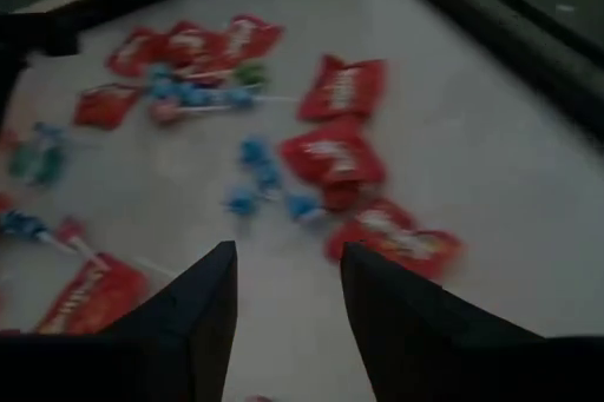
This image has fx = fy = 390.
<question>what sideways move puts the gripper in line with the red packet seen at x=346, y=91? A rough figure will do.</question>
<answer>The left/right displacement of the red packet seen at x=346, y=91 relative to the tool tip is 7 cm right.</answer>
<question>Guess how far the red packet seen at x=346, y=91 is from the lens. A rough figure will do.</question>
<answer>The camera's distance to the red packet seen at x=346, y=91 comes out to 36 cm.</answer>
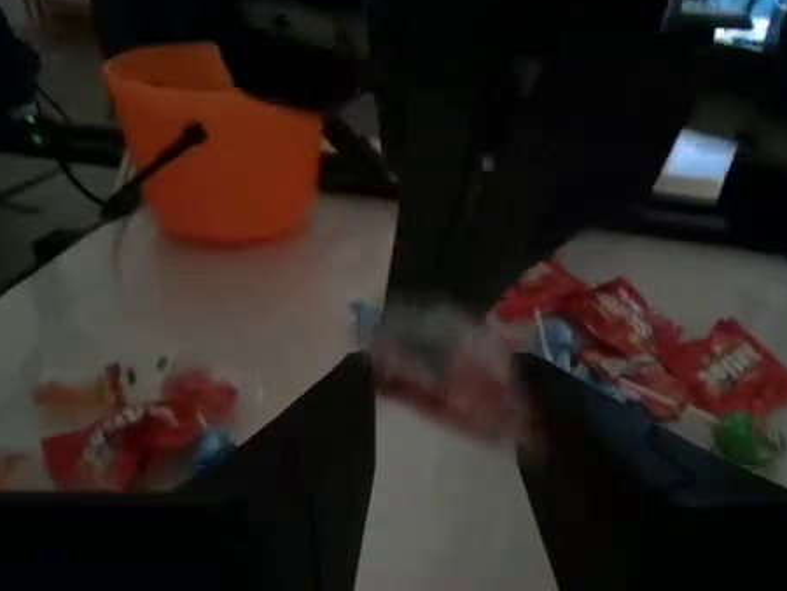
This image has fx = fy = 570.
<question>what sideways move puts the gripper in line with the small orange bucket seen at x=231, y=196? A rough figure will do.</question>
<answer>The left/right displacement of the small orange bucket relative to the tool tip is 14 cm left.</answer>
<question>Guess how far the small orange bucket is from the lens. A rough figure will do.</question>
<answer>The camera's distance to the small orange bucket comes out to 45 cm.</answer>
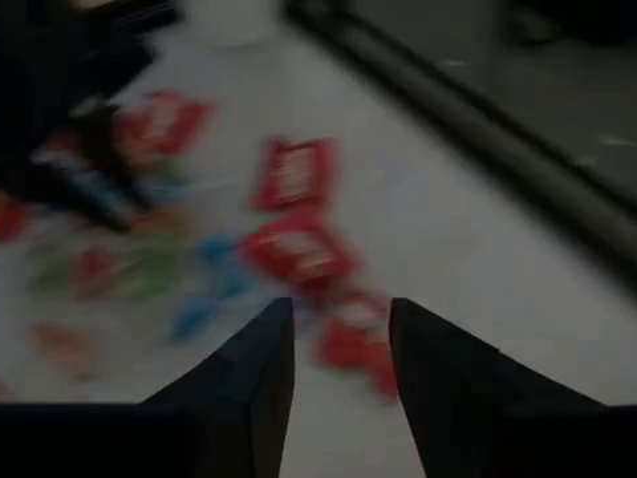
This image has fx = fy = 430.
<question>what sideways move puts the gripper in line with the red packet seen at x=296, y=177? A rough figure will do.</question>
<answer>The left/right displacement of the red packet seen at x=296, y=177 relative to the tool tip is 2 cm left.</answer>
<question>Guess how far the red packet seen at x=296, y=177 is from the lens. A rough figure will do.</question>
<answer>The camera's distance to the red packet seen at x=296, y=177 comes out to 38 cm.</answer>
